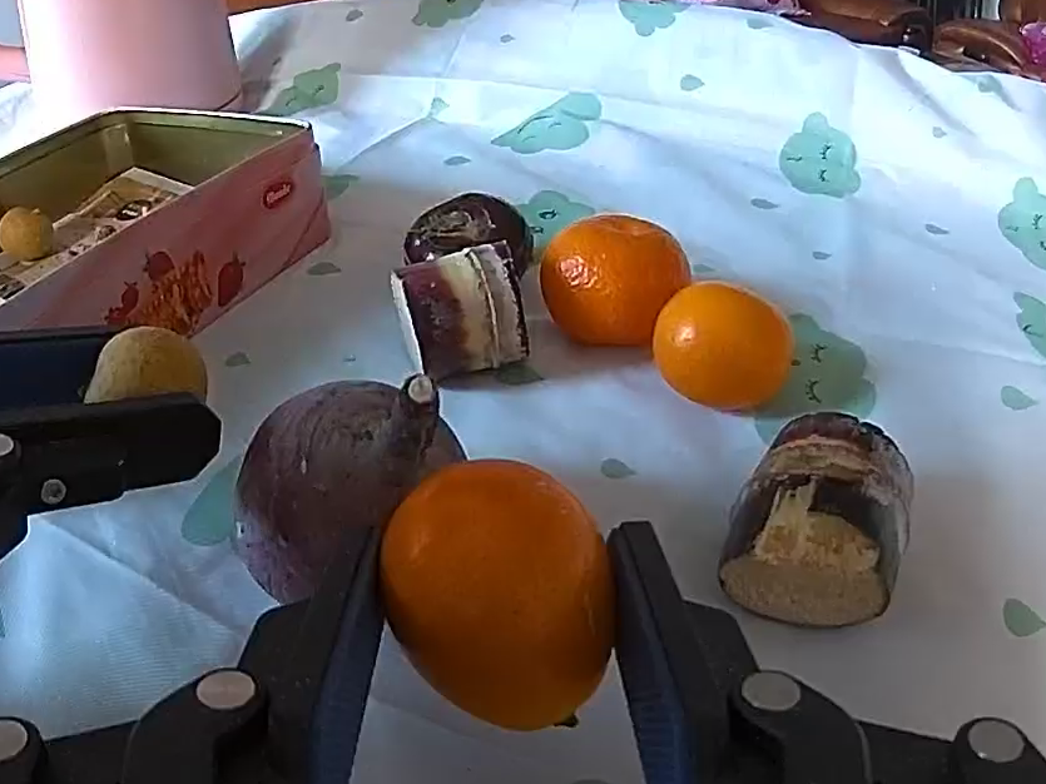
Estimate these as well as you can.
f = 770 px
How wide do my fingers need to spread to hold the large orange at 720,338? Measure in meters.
about 0.040 meters
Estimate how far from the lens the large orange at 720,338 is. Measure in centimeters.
about 20.2 centimeters
